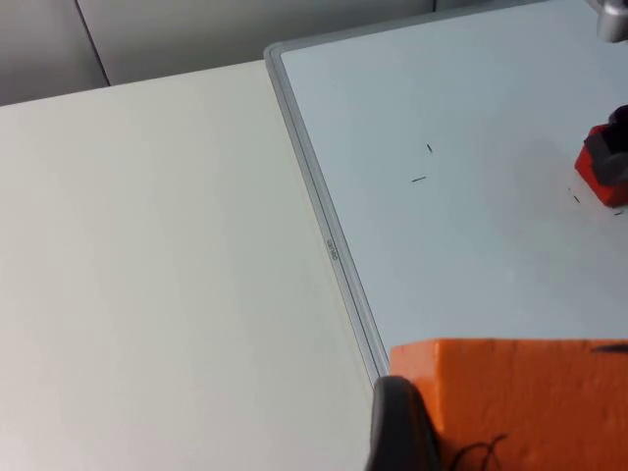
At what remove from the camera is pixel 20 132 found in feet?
2.033

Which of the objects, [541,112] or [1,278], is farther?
[541,112]

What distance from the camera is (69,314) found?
0.489 m

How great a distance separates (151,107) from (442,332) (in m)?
0.384

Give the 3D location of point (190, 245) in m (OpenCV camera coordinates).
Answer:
(-0.111, 0.000, 0.525)

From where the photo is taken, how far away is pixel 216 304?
19.23 inches

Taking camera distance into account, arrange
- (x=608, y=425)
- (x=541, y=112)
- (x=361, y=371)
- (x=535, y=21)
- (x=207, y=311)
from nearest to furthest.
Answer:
(x=608, y=425), (x=361, y=371), (x=207, y=311), (x=541, y=112), (x=535, y=21)

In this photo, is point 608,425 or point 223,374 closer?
point 608,425

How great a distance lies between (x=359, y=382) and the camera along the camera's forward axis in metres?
0.444

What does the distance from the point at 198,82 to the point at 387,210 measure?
0.269m

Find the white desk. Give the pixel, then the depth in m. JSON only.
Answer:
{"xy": [148, 275], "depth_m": 0.509}

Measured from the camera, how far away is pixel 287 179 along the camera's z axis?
0.568 meters

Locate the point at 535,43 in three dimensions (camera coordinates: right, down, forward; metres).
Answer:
(0.238, -0.222, 0.665)

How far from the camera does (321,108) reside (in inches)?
24.33

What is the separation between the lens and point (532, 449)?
0.101 meters

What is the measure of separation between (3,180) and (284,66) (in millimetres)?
307

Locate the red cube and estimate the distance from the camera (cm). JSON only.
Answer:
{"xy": [587, 169], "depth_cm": 52.7}

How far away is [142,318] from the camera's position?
484mm

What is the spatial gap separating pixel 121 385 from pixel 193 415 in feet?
0.205

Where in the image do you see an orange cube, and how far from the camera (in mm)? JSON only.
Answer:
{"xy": [520, 402], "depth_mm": 103}
